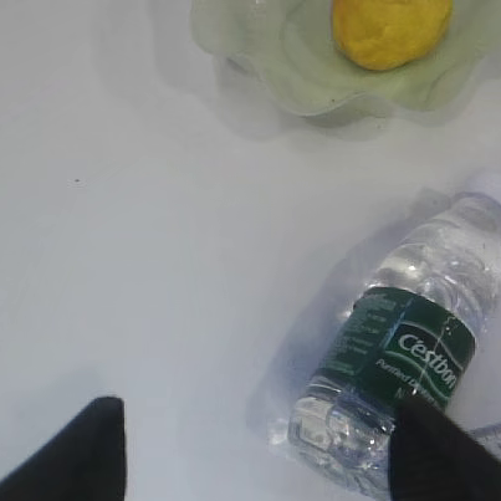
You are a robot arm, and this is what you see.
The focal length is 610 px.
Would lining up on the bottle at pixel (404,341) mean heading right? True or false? true
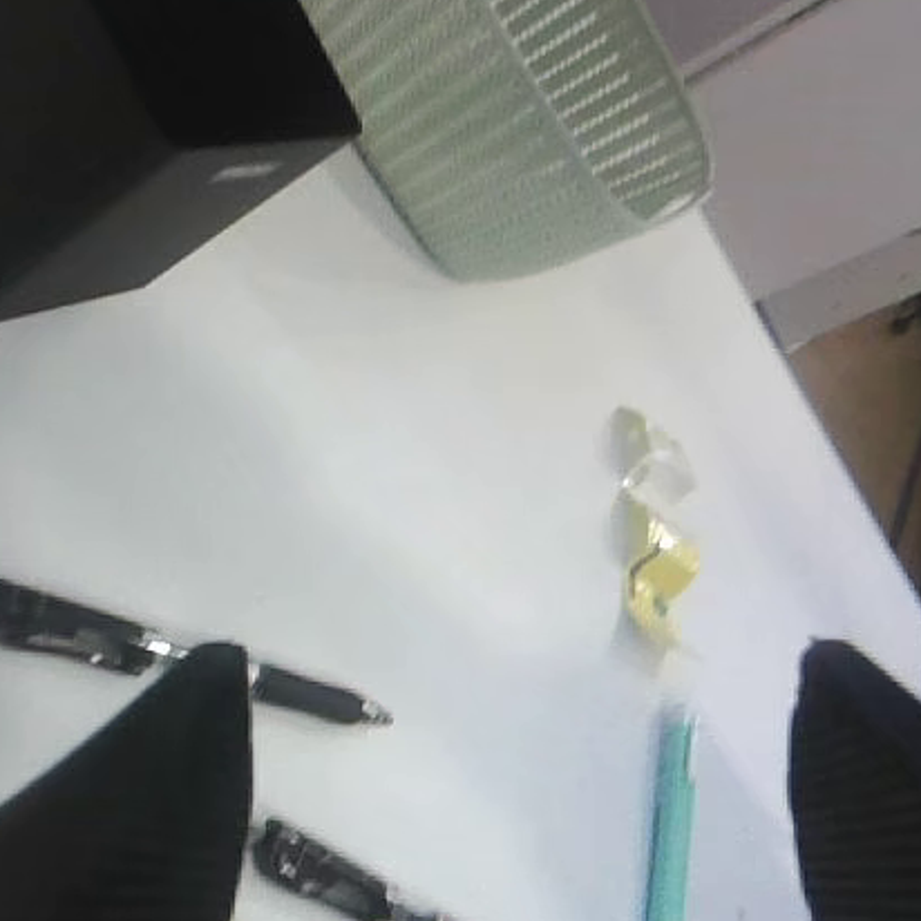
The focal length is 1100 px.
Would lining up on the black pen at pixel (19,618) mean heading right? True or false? false
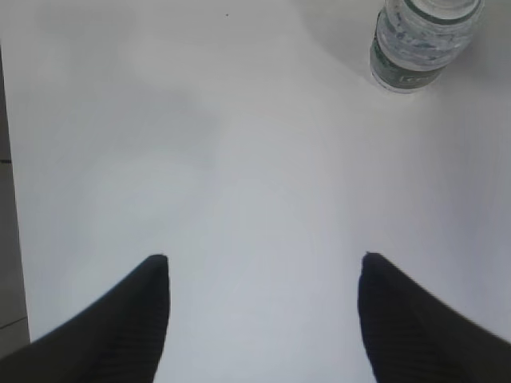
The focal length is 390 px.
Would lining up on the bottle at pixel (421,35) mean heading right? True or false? true
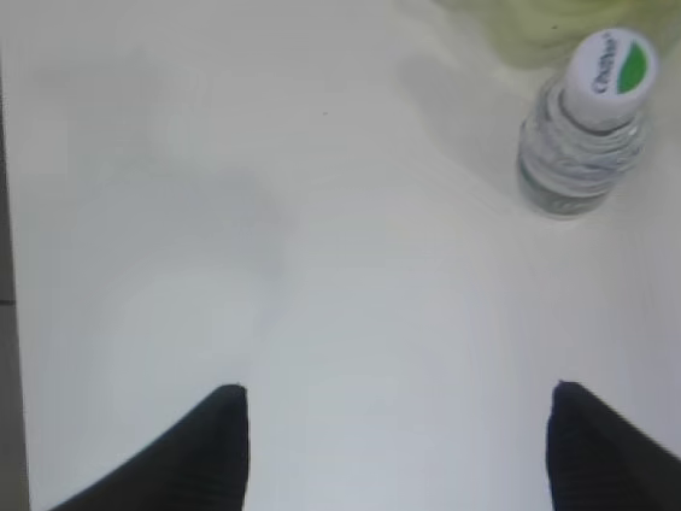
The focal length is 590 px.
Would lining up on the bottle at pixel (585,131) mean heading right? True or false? true
